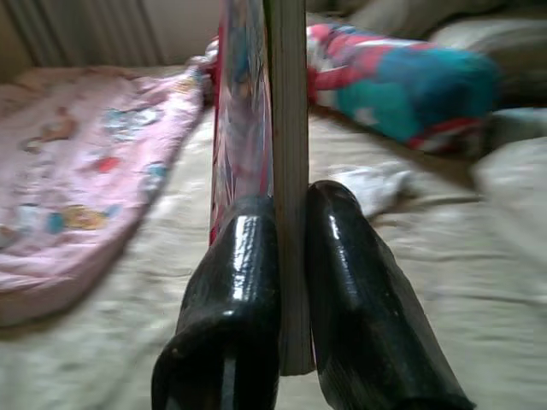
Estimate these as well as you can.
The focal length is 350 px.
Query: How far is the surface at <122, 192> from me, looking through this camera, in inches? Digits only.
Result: 28.8
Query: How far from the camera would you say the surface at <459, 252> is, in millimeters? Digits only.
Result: 541
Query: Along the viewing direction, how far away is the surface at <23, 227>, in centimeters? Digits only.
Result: 61.8
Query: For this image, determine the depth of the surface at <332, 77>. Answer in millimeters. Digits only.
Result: 865
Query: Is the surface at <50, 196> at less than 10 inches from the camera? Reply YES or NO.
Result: NO.
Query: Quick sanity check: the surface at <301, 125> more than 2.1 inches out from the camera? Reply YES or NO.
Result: YES.
